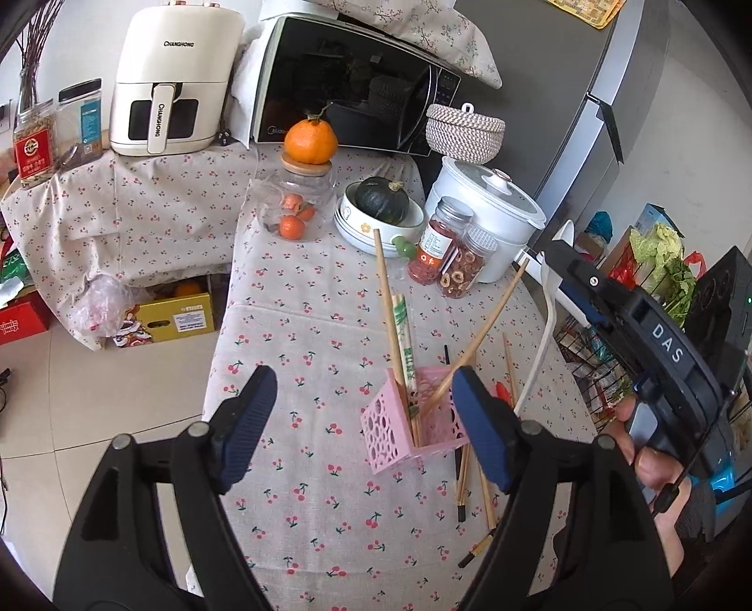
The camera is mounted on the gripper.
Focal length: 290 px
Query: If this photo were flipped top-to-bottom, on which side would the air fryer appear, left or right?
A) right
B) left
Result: B
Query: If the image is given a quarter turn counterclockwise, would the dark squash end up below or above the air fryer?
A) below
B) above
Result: B
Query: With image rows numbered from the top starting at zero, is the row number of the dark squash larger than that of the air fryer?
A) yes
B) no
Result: A
